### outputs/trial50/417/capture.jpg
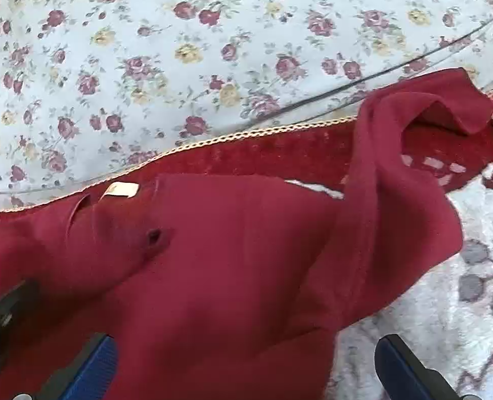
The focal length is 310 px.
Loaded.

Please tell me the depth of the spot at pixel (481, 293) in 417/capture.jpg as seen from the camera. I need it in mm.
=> approximately 150 mm
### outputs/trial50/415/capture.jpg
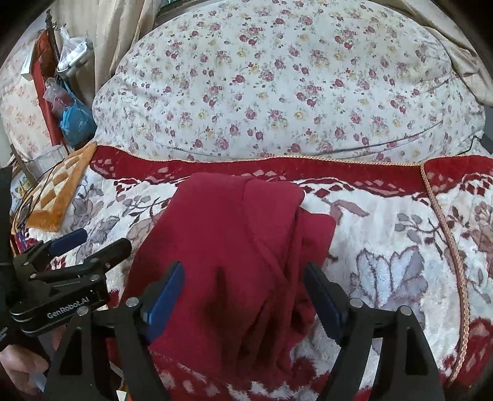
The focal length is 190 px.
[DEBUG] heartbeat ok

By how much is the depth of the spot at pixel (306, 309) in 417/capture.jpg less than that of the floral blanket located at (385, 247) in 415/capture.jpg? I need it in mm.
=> 68 mm
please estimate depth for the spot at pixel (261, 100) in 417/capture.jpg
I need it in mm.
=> approximately 312 mm
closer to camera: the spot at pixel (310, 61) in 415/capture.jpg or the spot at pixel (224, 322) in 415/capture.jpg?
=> the spot at pixel (224, 322) in 415/capture.jpg
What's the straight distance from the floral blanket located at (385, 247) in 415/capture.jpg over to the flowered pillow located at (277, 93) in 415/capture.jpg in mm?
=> approximately 406 mm
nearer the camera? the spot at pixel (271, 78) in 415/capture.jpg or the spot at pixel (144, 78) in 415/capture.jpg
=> the spot at pixel (271, 78) in 415/capture.jpg
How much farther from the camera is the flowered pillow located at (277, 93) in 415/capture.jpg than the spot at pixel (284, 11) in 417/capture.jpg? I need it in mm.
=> 110 mm
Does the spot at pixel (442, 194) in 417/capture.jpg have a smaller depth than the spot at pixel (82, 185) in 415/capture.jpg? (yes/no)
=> yes
